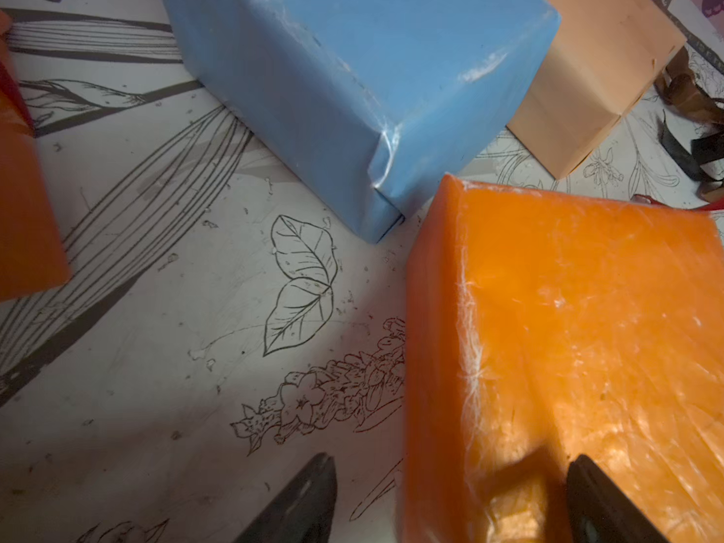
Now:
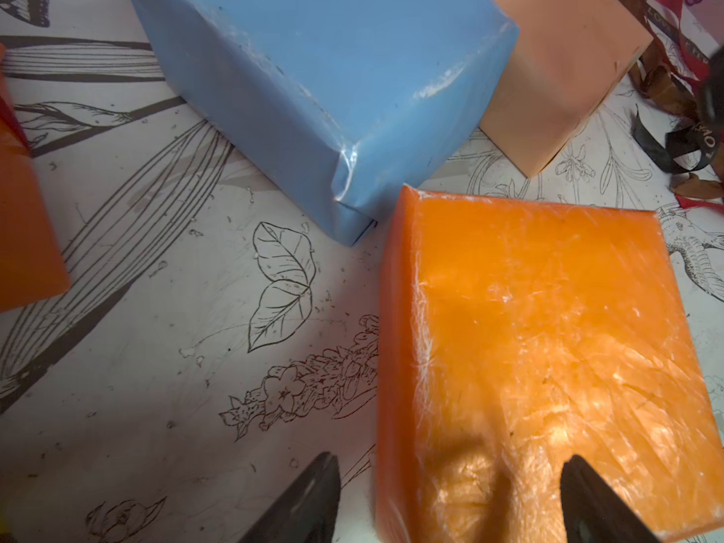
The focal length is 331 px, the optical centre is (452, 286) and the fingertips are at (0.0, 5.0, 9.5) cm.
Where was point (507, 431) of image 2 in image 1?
[563, 454]
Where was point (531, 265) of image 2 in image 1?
[584, 266]
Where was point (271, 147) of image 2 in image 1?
[298, 130]
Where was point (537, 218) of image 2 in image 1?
[588, 214]
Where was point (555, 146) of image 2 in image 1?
[588, 146]
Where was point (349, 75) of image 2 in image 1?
[391, 52]
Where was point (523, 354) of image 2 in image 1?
[578, 365]
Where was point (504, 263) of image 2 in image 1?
[555, 263]
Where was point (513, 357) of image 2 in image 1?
[567, 369]
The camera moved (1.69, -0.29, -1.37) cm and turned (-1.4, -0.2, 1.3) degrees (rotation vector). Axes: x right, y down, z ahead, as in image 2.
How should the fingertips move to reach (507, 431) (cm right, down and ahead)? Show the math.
Match in image 1: (563, 454)
Lens distortion: small
Corrected for the turn = (563, 454) rotated by (1.4, 0.2, -1.3) degrees = (567, 442)
Disparity in x = 567 - 507 = 60 px
Pixels from centre = 567 - 452 = 115 px
Depth = (focal length * move right - pixels from centre * move ahead) / disparity = (331 * 1.69 - 115 * (-1.37)) / 60 = (559.39 - (-157.55)) / 60 = 716.94 / 60 = 11.9 cm
Right of the camera ≈ 2.0 cm
Down from the camera ≈ 4.9 cm
Offset = (right, down, depth) - fingertips = (2.0, 4.9, 11.9) - (0.0, 5.0, 9.5) = (2.0, -0.1, 2.4) cm
Between the fingers? no
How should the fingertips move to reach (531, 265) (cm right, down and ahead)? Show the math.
Match in image 1: (584, 266)
Lens distortion: small
Corrected for the turn = (584, 266) rotated by (1.4, 0.2, -1.3) degrees = (585, 255)
Disparity in x = 585 - 531 = 54 px
Pixels from centre = 585 - 452 = 133 px
Depth = (focal length * move right - pixels from centre * move ahead) / disparity = (331 * 1.69 - 133 * (-1.37)) / 54 = (559.39 - (-182.21)) / 54 = 741.6 / 54 = 13.7 cm
Right of the camera = (x - centre x) * depth / focal length = (531 - 452) * 13.7 / 331 = 3.3 cm
Down from the camera = (y - centre y) * depth / focal length = (265 - 286) * 13.7 / 331 = -0.9 cm
Offset = (right, down, depth) - fingertips = (3.3, -0.9, 13.7) - (0.0, 5.0, 9.5) = (3.3, -5.9, 4.2) cm
Between the fingers? no
